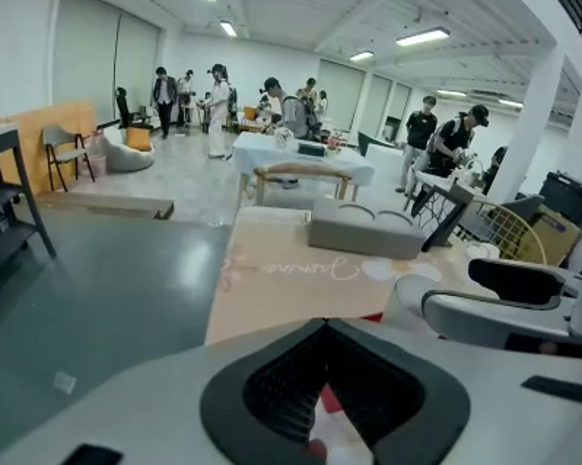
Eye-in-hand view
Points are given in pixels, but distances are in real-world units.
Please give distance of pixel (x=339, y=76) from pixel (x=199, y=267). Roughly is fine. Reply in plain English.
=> The distance is about 5.4 m.
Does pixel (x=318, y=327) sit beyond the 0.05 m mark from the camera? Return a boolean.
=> true
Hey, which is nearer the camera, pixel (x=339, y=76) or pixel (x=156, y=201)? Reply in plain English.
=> Pixel (x=156, y=201) is nearer.
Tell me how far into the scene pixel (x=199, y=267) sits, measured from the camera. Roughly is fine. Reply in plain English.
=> Pixel (x=199, y=267) sits about 1.3 m away.
